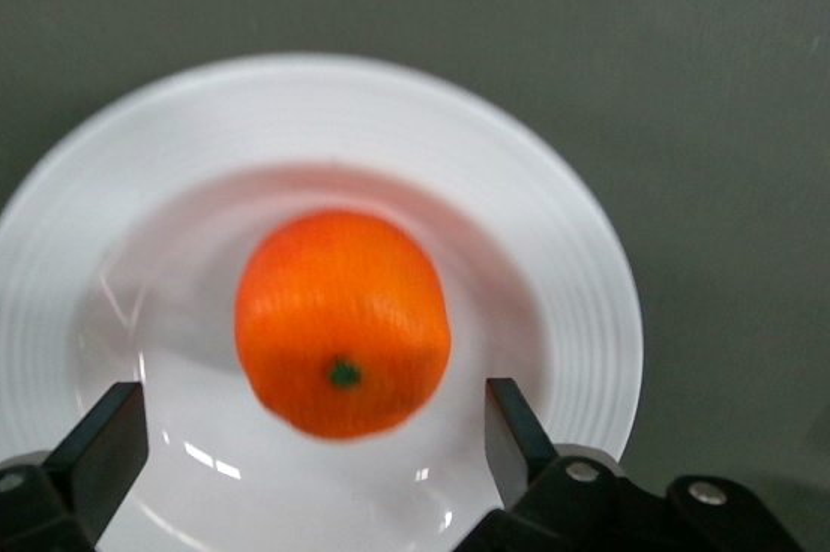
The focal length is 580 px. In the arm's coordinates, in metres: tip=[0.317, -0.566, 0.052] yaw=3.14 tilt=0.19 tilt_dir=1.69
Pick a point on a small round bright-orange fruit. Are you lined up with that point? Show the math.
Small round bright-orange fruit: pixel (342, 342)
Where the gripper would land: (317, 416)
Gap right in the image ~ 0.008 m
Gap up in the image ~ 0.024 m
Image right, in the arm's axes = (cos(yaw), sin(yaw)) = (cos(3.14), sin(3.14)) = (-1.000, 0.002)
Image up, in the arm's axes = (-sin(yaw), cos(yaw)) = (-0.002, -1.000)
Move = gap right * image right + gap up * image up = 0.008 * (-1.000, 0.002) + 0.024 * (-0.002, -1.000) = (-0.008, -0.024) m
Target = tip + move = (0.317, -0.566) + (-0.008, -0.024) = (0.309, -0.590) m
Length of the move = sqrt((-0.008)**2 + (-0.024)**2) = 0.025 m
Lined up (within 0.02 m)? 0.025 >= 0.02, so no
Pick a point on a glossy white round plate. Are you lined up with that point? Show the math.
Glossy white round plate: pixel (65, 222)
Where the gripper would land: (317, 416)
Gap right in the image ~ -0.075 m
Gap up in the image ~ 0.052 m
Image right, in the arm's axes = (cos(yaw), sin(yaw)) = (cos(3.14), sin(3.14)) = (-1.000, 0.002)
Image up, in the arm's axes = (-sin(yaw), cos(yaw)) = (-0.002, -1.000)
Move = gap right * image right + gap up * image up = -0.075 * (-1.000, 0.002) + 0.052 * (-0.002, -1.000) = (0.075, -0.052) m
Target = tip + move = (0.317, -0.566) + (0.075, -0.052) = (0.392, -0.618) m
Length of the move = sqrt(0.075**2 + (-0.052)**2) = 0.091 m
Lined up (within 0.02 m)? 0.091 >= 0.02, so no
